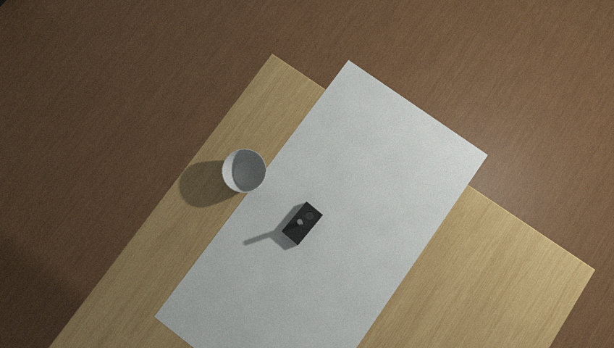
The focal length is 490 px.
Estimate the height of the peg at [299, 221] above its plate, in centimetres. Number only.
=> 3.7
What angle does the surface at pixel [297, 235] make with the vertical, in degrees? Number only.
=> 90
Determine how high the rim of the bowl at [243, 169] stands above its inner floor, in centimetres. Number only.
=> 3.4
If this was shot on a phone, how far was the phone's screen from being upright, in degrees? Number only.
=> 80
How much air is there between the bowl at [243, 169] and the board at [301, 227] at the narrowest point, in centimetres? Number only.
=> 8.4
